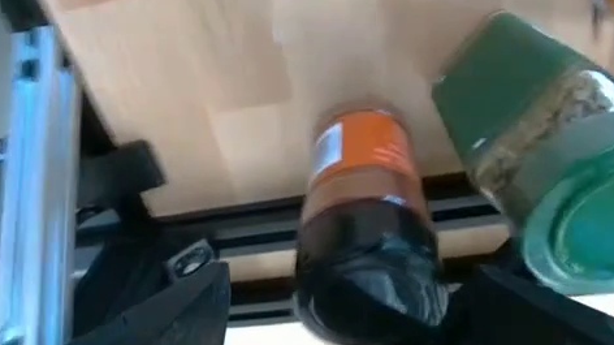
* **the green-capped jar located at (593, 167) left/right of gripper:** Right.
